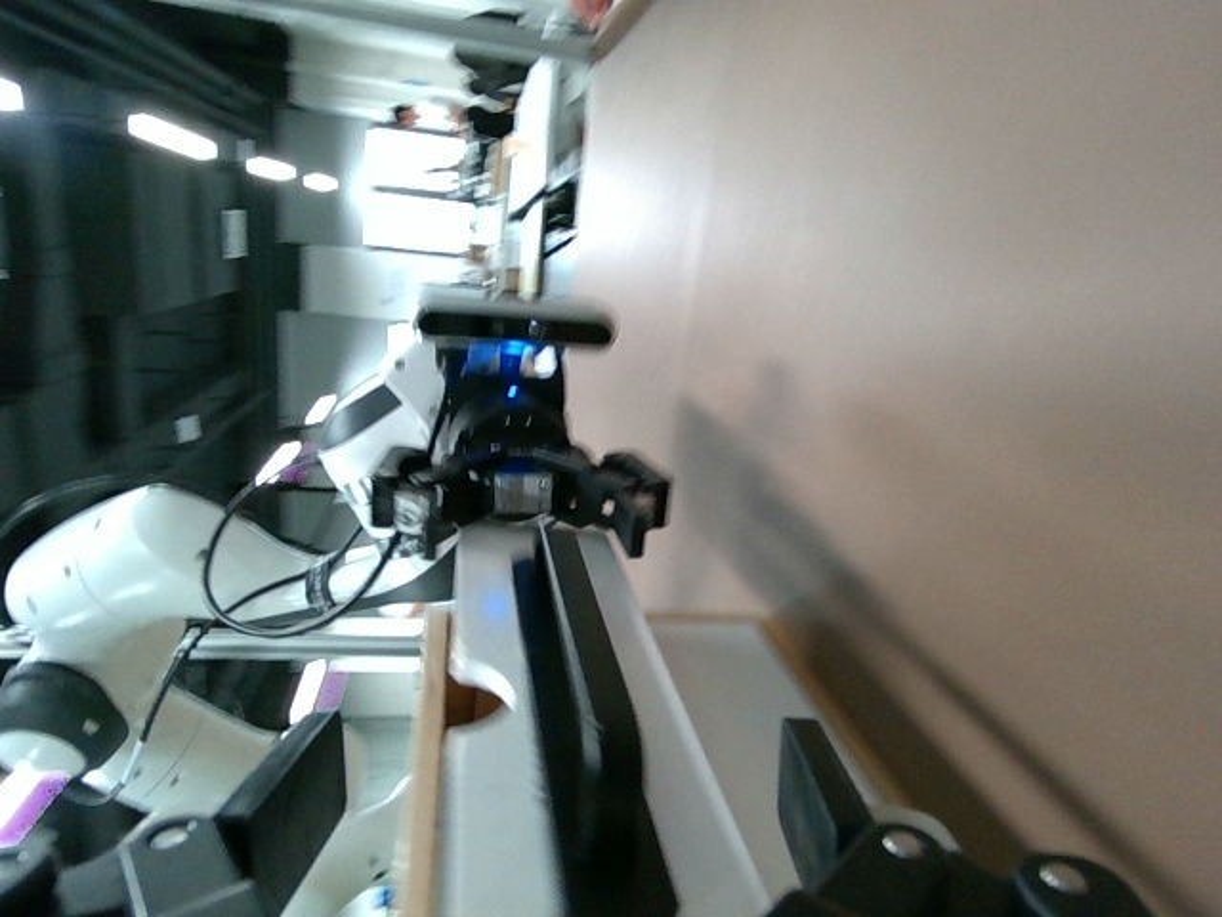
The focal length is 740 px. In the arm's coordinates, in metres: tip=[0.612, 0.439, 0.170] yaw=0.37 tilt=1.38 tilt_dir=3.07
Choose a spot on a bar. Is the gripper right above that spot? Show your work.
Bar: pixel (583, 755)
Spot straight below the gripper: (1187, 714)
Error right in the image ≈ -0.023 m
Error up in the image ≈ -0.007 m
Image right, in the arm's axes = (cos(yaw), sin(yaw)) = (cos(0.37), sin(0.37)) = (0.932, 0.362)
Image up, in the arm's axes = (-sin(yaw), cos(yaw)) = (-0.362, 0.932)
Move = error right × image right + error up × image up = -0.023 × (0.932, 0.362) + (-0.007) × (-0.362, 0.932) = (-0.019, -0.015) m
Target = tip + move = (0.612, 0.439) + (-0.019, -0.015) = (0.593, 0.424) m
Length of the move = √((-0.019)² + (-0.015)²) = 0.024 m
Lined up (within 0.02 m)? 0.024 ≥ 0.02, so no
